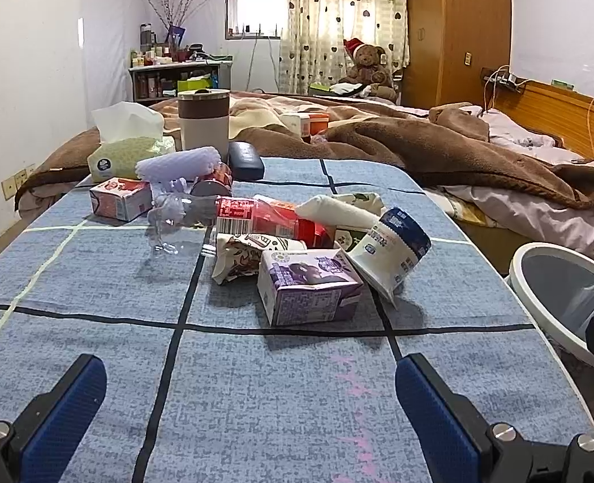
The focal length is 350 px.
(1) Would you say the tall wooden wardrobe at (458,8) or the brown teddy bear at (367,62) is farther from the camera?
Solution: Farther: the brown teddy bear
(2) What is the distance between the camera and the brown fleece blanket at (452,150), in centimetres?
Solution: I'd say 80.8 cm.
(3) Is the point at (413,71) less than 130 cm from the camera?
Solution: No.
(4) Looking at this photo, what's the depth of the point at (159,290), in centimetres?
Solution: The point at (159,290) sits about 27.9 cm away.
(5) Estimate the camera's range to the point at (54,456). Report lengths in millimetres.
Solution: Depth: 58 mm.
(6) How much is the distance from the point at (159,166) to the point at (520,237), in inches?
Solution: Estimated: 33.5 in.
